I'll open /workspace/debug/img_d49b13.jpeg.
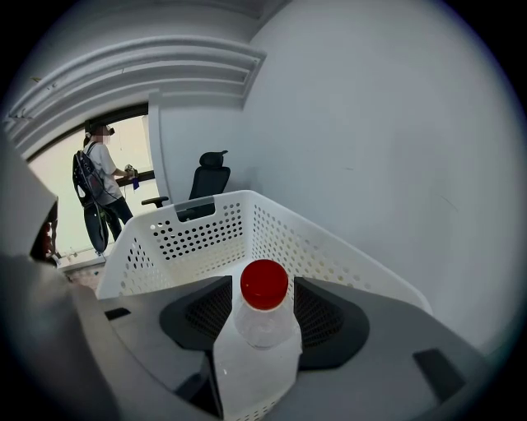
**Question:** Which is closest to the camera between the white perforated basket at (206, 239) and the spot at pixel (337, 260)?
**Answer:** the spot at pixel (337, 260)

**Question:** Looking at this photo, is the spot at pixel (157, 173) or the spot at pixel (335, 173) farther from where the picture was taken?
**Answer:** the spot at pixel (157, 173)

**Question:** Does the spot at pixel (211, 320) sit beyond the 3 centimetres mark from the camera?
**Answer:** yep

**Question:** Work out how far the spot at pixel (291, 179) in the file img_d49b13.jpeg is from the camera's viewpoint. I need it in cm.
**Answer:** 87.5 centimetres

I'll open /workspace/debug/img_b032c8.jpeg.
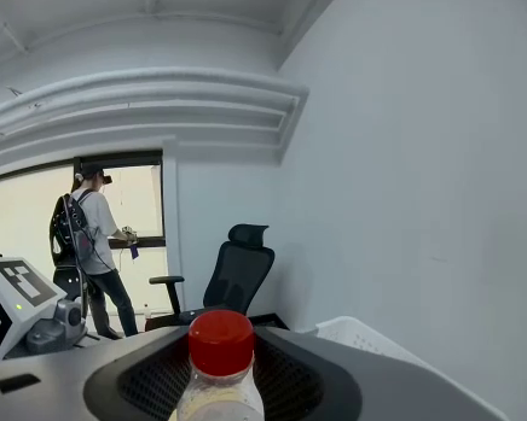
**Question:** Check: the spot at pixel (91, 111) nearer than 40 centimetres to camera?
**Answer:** nope

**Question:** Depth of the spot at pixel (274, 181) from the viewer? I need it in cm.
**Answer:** 173.5 centimetres

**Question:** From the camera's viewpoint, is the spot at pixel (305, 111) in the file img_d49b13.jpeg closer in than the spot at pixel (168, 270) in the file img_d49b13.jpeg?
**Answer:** nope

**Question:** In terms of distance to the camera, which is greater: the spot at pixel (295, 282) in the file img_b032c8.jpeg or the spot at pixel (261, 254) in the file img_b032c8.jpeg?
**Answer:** the spot at pixel (295, 282) in the file img_b032c8.jpeg

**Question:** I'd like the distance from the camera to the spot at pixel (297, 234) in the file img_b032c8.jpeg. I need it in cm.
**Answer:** 146.9 centimetres

